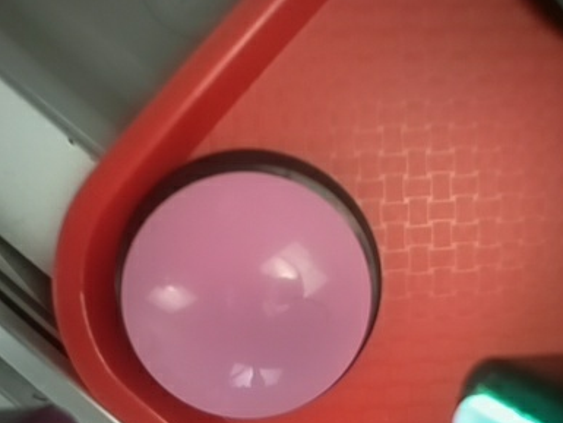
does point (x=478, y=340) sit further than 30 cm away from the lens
no
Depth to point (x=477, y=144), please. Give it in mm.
about 165 mm
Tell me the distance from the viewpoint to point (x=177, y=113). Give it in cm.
about 14.7 cm
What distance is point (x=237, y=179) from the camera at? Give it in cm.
about 13.1 cm
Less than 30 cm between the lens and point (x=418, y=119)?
yes
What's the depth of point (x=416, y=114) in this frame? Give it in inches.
about 6.5 in
